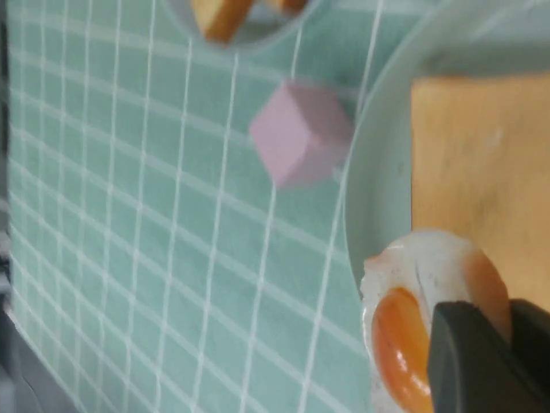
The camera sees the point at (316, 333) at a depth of 288 mm.
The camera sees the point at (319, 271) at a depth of 281 mm.
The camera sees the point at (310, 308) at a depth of 290 mm.
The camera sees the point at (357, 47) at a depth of 251 mm.
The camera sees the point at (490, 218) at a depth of 190 mm.
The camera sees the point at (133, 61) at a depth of 403 mm.
